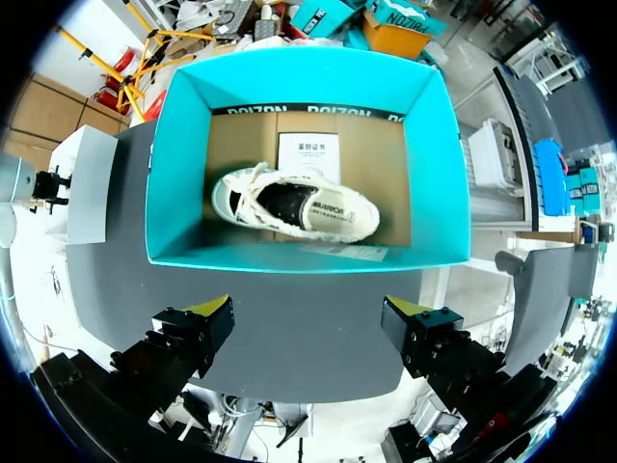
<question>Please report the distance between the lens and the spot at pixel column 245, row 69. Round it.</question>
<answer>about 23 centimeters</answer>
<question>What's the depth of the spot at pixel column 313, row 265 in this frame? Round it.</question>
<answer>about 20 centimeters</answer>
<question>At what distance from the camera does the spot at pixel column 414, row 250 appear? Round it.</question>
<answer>about 30 centimeters</answer>
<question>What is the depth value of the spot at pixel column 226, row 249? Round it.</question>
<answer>about 29 centimeters</answer>
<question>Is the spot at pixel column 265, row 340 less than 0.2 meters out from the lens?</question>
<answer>no</answer>
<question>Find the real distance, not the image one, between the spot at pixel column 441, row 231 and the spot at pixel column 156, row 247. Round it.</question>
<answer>about 39 centimeters</answer>
